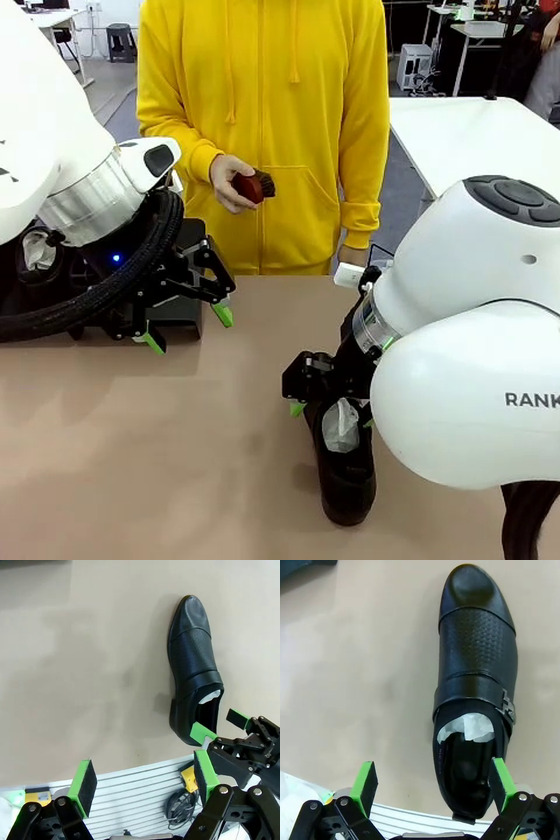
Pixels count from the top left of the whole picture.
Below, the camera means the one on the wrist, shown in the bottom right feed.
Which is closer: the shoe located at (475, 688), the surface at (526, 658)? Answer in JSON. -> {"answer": "shoe located at (475, 688)"}
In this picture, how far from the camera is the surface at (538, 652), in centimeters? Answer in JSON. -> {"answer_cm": 22.0}
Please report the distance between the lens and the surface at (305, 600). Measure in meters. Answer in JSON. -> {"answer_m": 0.315}
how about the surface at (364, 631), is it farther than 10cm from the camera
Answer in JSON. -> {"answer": true}
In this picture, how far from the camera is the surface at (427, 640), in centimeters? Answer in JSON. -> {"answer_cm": 26.1}
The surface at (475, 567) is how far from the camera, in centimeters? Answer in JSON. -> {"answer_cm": 20.3}
